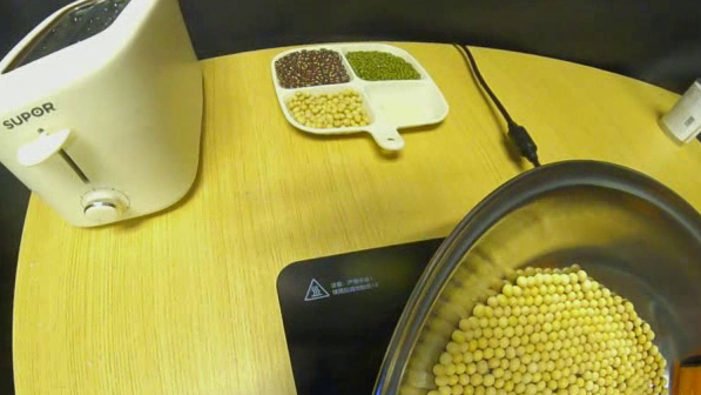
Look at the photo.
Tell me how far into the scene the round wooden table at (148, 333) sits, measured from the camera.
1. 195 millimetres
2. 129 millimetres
1
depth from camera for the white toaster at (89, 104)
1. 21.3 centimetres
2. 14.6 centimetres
2
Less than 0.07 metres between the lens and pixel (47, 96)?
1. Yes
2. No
2
